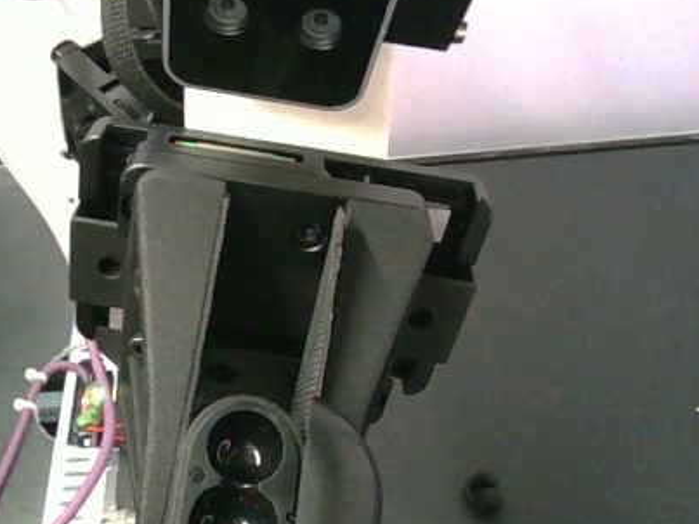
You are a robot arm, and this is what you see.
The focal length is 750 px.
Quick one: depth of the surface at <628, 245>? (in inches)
~25.8 inches
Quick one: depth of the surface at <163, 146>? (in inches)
~6.9 inches
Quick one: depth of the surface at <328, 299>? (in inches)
~6.1 inches
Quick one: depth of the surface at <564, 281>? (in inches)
~24.6 inches
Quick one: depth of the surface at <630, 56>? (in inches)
~29.2 inches
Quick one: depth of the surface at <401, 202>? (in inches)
~6.8 inches
